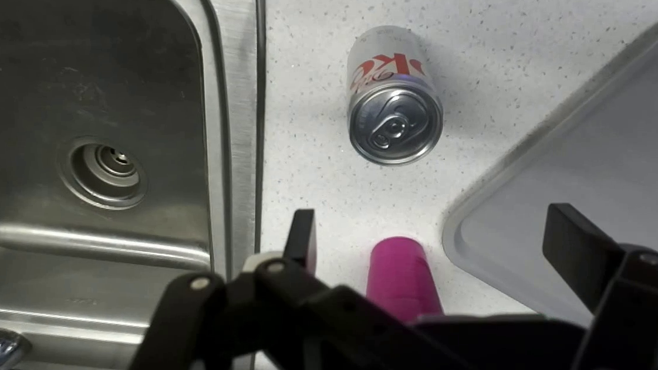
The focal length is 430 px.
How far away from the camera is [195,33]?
1.093 feet

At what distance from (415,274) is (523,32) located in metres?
0.224

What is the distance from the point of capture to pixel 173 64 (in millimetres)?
486

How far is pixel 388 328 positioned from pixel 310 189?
0.323 metres

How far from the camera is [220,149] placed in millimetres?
389

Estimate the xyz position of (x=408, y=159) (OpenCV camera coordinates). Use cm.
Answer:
(4.6, -1.5, 24.6)

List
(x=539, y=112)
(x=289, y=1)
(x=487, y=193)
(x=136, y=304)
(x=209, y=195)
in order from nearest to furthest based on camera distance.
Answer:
1. (x=289, y=1)
2. (x=539, y=112)
3. (x=487, y=193)
4. (x=209, y=195)
5. (x=136, y=304)

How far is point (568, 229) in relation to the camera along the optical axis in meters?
0.141

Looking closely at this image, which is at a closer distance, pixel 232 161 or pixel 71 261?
pixel 232 161

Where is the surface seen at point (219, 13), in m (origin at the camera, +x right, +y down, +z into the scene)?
(-0.080, -0.125, 0.316)

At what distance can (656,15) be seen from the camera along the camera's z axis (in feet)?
0.964

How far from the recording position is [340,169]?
0.392 m

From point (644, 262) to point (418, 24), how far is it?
24.3 centimetres

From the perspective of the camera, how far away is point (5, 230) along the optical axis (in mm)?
637

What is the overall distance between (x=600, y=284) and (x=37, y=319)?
25.95 inches

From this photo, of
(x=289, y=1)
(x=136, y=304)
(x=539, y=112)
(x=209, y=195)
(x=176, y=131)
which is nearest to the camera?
(x=289, y=1)

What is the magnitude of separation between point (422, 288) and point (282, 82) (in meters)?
0.217

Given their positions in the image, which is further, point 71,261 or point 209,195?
point 71,261

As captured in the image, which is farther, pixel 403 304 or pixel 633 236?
pixel 633 236

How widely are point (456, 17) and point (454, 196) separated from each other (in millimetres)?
164

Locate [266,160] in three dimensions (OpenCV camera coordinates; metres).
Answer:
(-0.056, -0.022, 0.392)

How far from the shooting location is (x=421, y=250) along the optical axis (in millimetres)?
435

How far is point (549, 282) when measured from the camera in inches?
18.05
